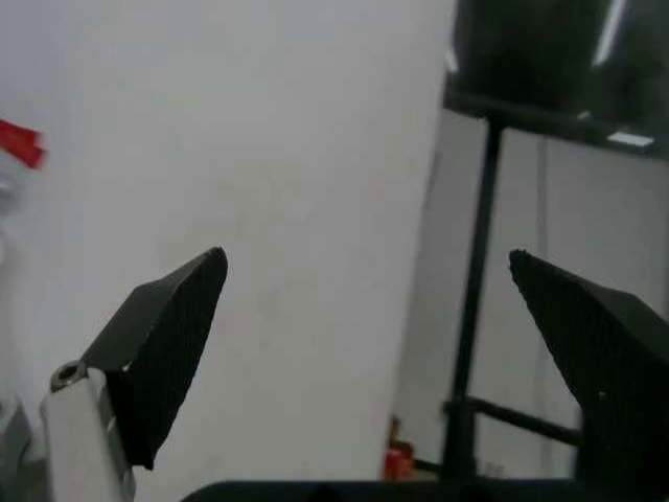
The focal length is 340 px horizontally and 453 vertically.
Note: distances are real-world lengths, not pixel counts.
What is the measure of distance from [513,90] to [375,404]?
694 millimetres

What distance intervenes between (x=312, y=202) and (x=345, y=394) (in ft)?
0.654

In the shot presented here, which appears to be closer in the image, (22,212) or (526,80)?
(22,212)

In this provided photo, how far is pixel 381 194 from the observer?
490 millimetres

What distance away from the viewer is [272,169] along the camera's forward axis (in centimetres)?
45.4

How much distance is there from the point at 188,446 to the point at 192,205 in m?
0.219

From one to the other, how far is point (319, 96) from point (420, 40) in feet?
0.601

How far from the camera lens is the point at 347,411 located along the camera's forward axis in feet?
1.488

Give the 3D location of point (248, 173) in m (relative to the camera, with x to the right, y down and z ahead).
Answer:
(-0.109, -0.080, 0.445)

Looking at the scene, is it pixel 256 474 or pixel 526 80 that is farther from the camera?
pixel 526 80

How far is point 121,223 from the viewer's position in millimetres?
404

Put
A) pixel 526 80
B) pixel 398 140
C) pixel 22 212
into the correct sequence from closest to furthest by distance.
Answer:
pixel 22 212 → pixel 398 140 → pixel 526 80

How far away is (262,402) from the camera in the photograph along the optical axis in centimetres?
42.8

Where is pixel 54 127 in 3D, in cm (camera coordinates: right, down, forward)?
(-32.6, -11.3, 39.4)

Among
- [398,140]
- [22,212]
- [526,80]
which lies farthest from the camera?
[526,80]

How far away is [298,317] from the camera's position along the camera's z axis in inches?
17.60

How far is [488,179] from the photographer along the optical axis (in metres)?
0.944

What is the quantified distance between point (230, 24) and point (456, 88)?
1.947 feet

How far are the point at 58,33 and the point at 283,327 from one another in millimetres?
381

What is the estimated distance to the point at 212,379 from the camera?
1.363ft

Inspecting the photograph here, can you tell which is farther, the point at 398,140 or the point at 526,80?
the point at 526,80

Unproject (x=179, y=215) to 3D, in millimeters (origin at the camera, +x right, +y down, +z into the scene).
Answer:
(-189, -36, 421)

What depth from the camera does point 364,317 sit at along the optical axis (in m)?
0.469
